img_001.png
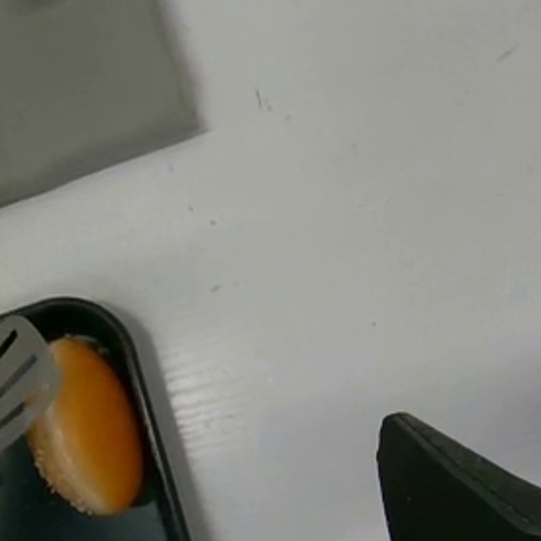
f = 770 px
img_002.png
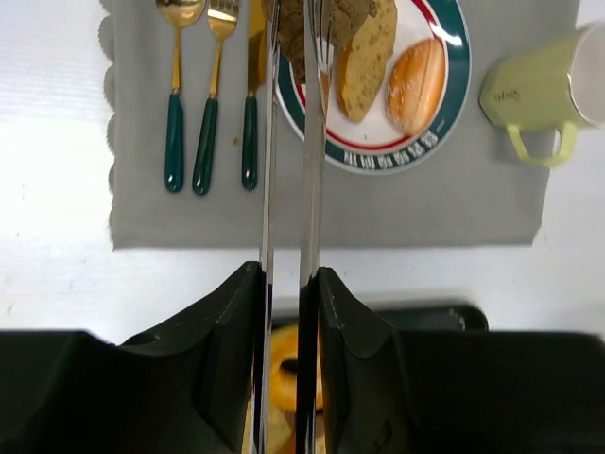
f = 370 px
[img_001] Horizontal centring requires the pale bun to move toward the right.
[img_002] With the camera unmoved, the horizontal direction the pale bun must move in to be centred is left.
